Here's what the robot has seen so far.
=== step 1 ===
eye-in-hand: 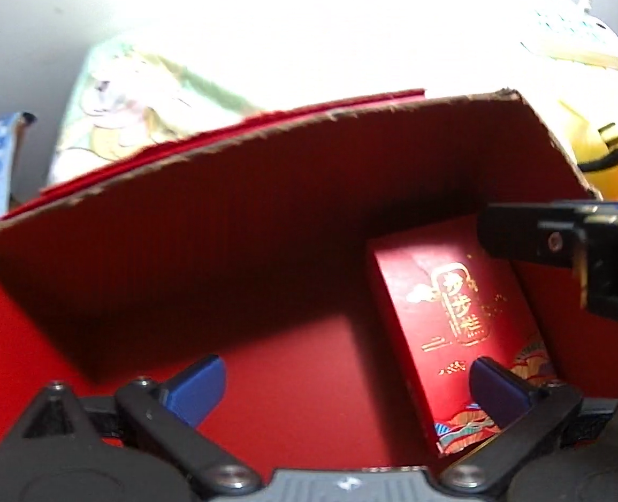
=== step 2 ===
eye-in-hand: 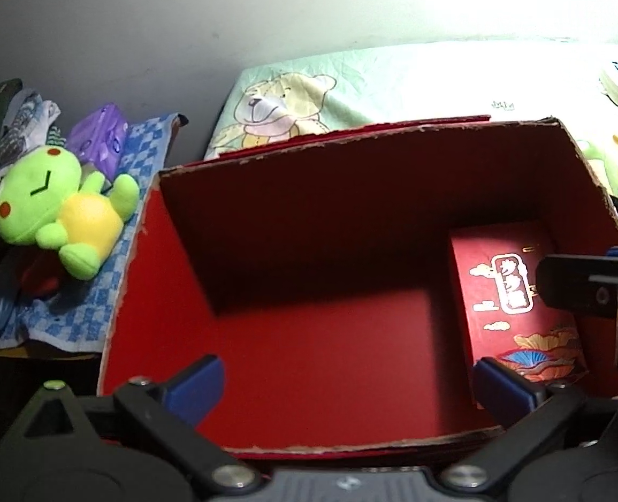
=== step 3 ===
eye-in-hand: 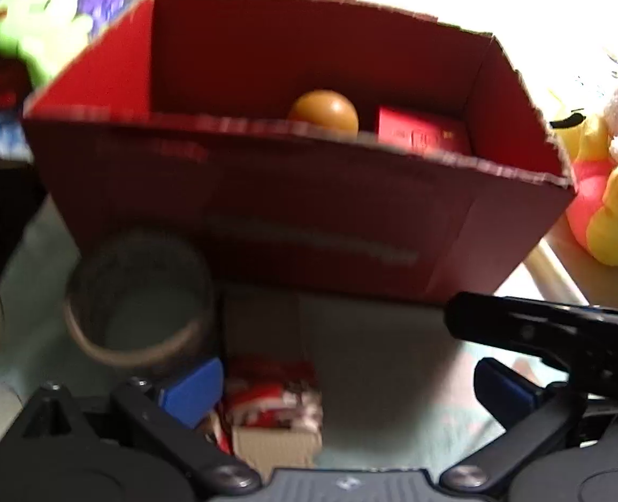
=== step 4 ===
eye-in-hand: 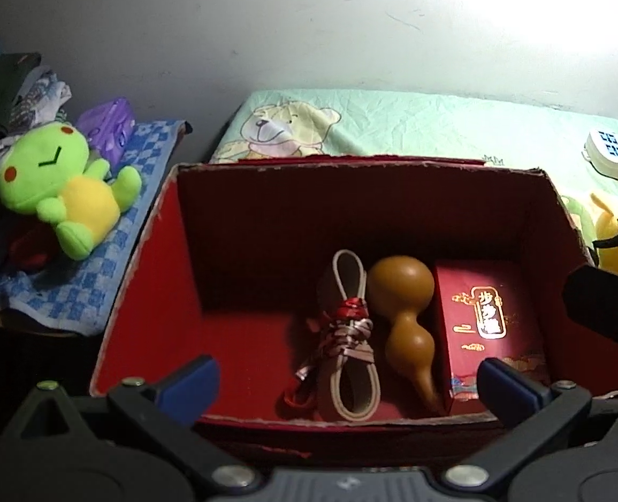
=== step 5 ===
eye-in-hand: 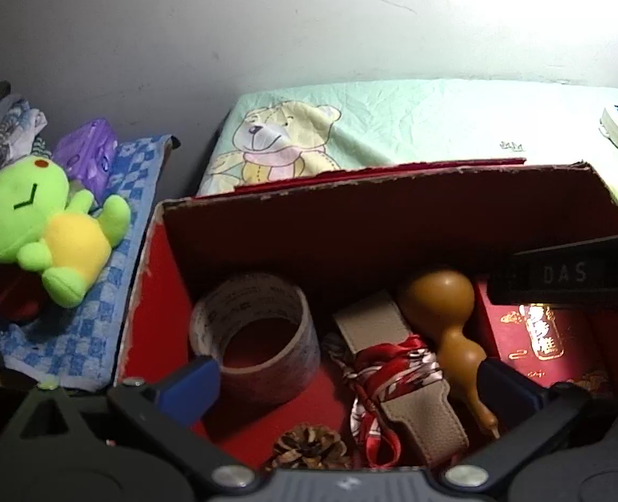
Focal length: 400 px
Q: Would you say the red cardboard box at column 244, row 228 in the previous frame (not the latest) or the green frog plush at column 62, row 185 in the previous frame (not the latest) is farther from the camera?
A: I think the green frog plush.
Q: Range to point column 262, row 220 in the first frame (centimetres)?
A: Approximately 21.3 centimeters.
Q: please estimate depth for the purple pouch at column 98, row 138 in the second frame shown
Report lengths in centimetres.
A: That's 51.1 centimeters.
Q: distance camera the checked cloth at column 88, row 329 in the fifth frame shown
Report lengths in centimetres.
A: It's 36.2 centimeters away.
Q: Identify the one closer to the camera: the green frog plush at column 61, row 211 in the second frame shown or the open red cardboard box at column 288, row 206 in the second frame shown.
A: The open red cardboard box is closer to the camera.
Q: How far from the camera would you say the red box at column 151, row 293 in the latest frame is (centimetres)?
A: It's about 21.1 centimeters away.
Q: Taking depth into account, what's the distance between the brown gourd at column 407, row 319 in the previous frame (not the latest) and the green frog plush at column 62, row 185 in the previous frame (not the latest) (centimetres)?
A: Estimated: 39.3 centimeters.
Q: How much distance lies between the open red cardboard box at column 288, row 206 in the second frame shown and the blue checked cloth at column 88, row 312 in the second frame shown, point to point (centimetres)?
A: Best guess: 28.2 centimeters.
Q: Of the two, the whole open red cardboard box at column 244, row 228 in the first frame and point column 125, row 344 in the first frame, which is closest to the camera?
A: Going with the whole open red cardboard box at column 244, row 228 in the first frame.
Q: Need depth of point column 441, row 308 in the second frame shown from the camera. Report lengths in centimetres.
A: Point column 441, row 308 in the second frame shown sits about 29.2 centimeters away.
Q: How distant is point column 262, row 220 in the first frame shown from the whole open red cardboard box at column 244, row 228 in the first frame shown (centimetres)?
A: approx 1.1 centimeters
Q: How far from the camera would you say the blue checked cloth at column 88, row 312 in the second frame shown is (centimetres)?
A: Somewhere near 40.1 centimeters.
